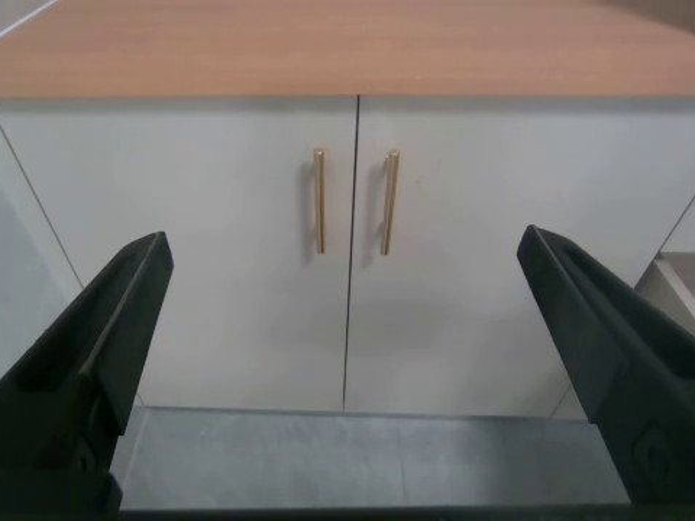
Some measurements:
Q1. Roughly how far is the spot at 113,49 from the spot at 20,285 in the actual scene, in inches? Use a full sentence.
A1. The distance of the spot at 113,49 from the spot at 20,285 is about 12.6 in.

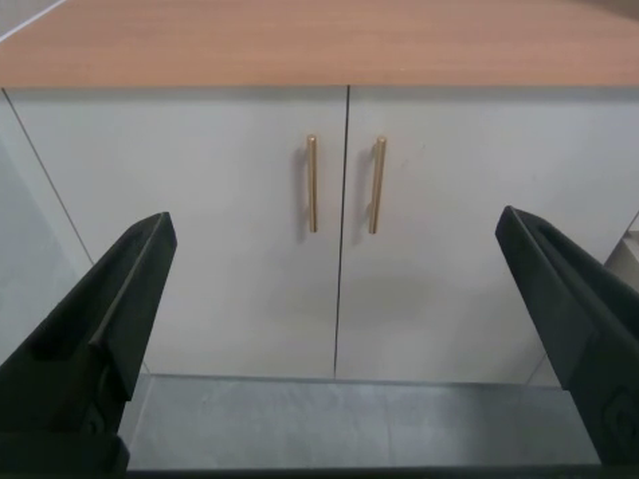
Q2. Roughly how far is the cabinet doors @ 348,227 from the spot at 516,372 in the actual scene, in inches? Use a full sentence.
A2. The distance of the cabinet doors @ 348,227 from the spot at 516,372 is about 20.7 in.

